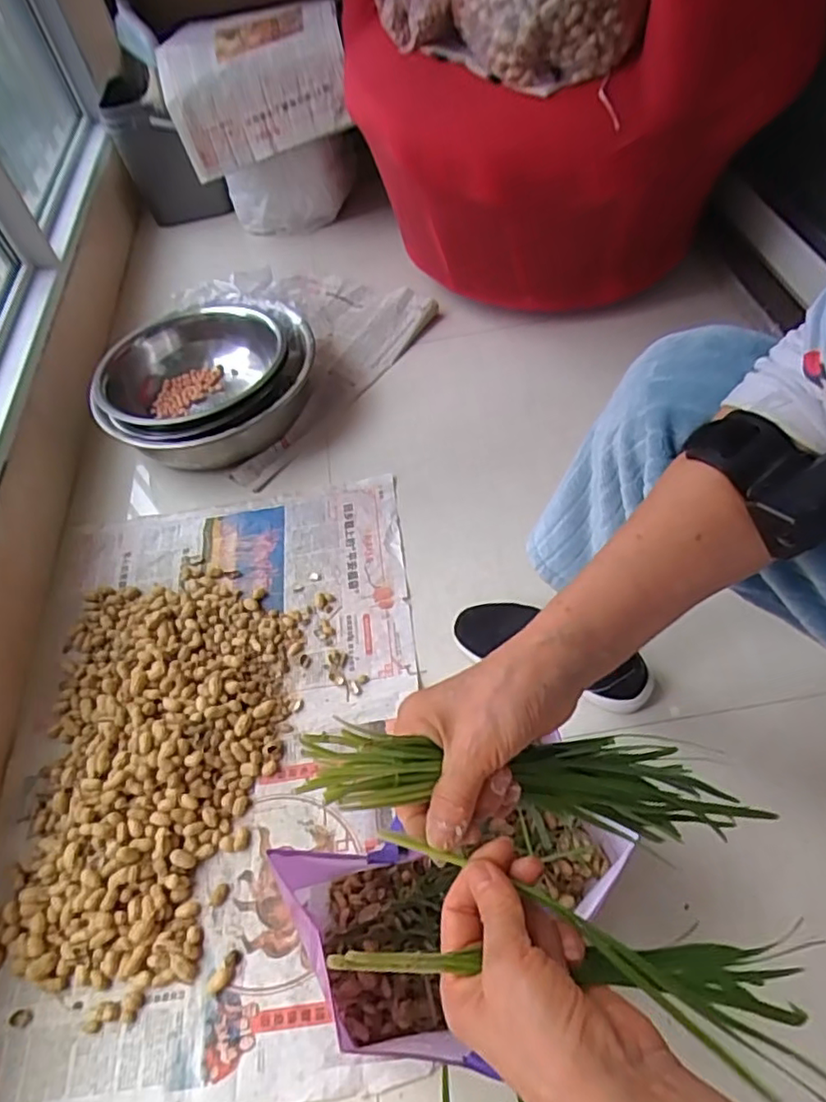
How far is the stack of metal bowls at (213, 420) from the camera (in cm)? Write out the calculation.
Opposite edges: (90, 388), (310, 387)
True size: about 37.1 cm
Size in the image = sqrt((310 - 90)^2 + (388 - 387)^2) = 220 px
Focal length: about 630 px
Distance = focal length * true size / size in the image = 630 * 37.1 / 220 = 106.2 cm
